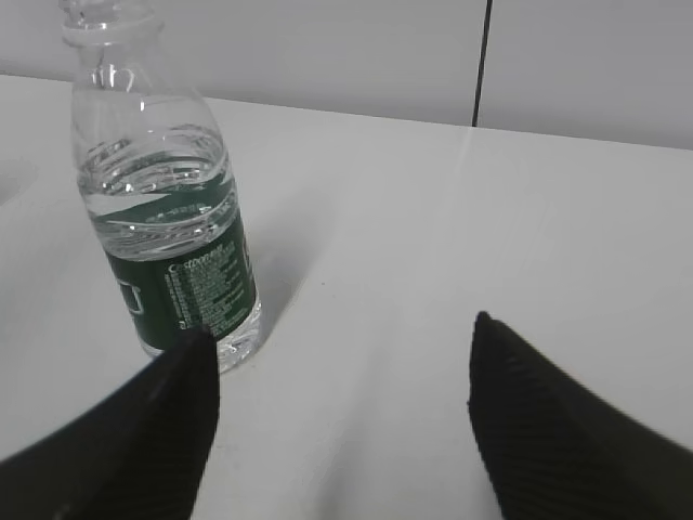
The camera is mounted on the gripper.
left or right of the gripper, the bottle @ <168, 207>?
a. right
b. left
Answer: b
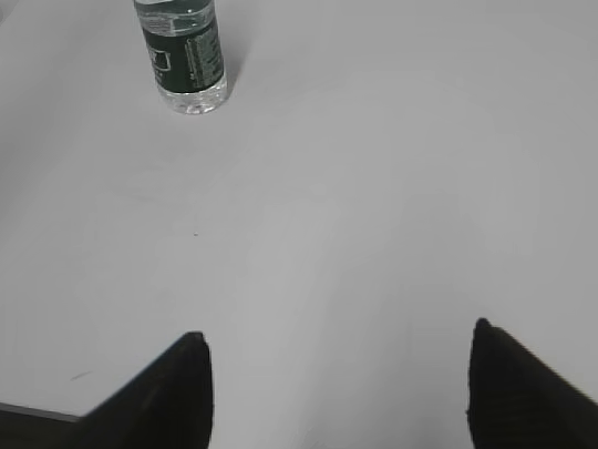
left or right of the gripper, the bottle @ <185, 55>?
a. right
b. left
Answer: b
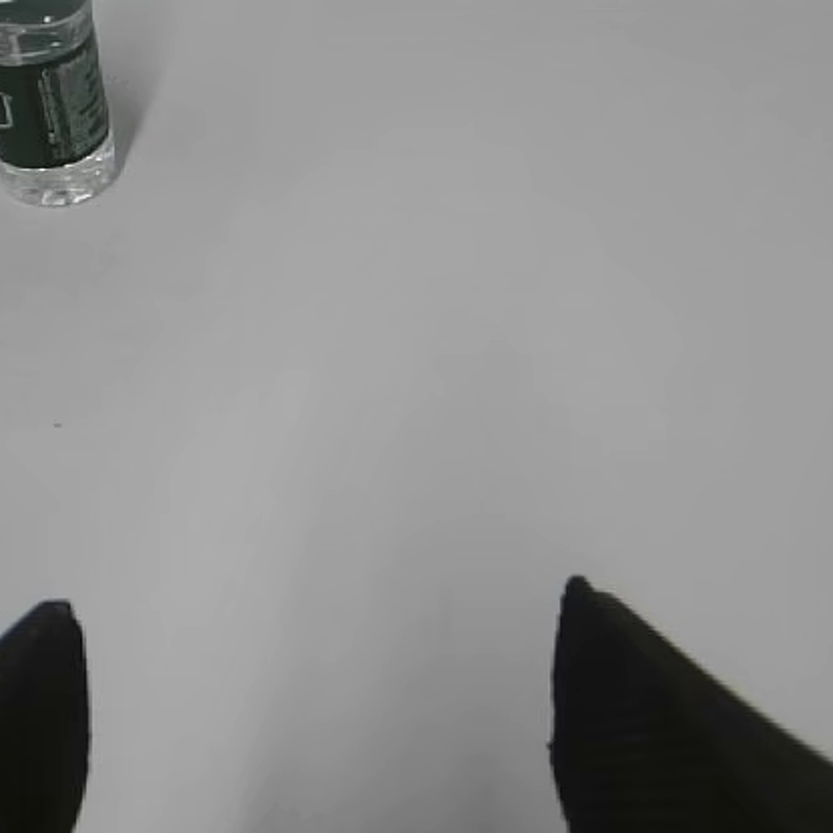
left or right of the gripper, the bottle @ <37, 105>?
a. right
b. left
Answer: b
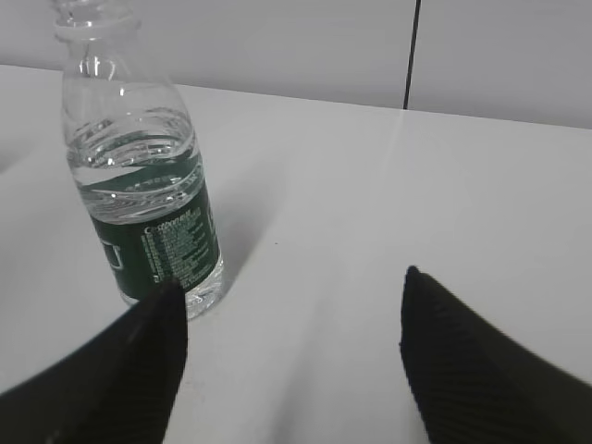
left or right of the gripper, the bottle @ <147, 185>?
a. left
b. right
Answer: a
